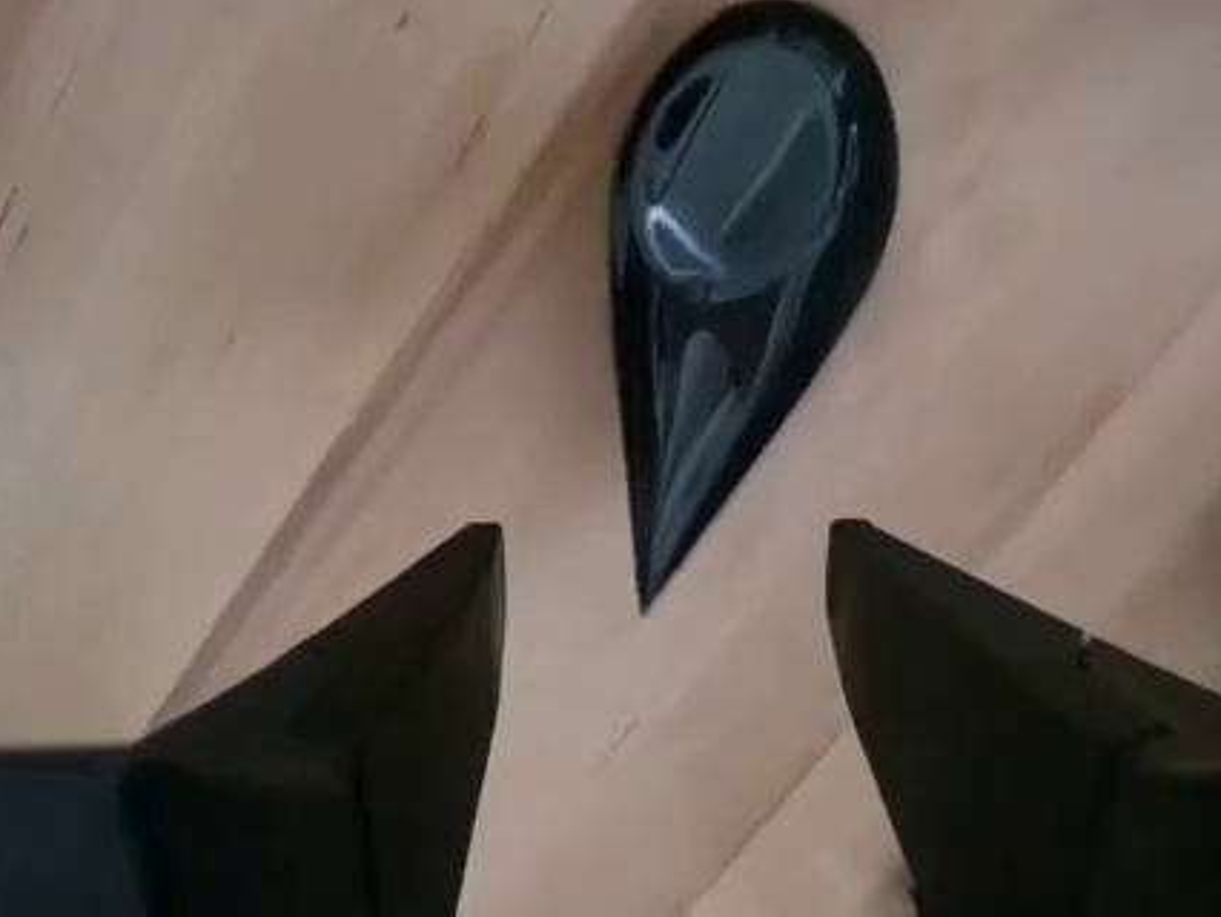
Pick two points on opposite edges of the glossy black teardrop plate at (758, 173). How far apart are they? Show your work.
Physical size: about 4.0 cm
Opposite edges: (614, 303), (855, 303)
Size in the image = 855 - 614 = 241 px
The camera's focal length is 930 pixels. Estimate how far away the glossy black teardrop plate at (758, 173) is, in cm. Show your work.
Depth = focal length * physical size / size in the image = 930 * 4.0 / 241 = 15.4 cm
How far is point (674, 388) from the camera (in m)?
0.15
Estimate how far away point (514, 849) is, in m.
0.20
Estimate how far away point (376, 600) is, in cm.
8.3
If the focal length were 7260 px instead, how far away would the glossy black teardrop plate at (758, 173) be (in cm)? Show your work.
Depth = focal length * physical size / size in the image = 7260 * 4.0 / 241 = 120.5 cm
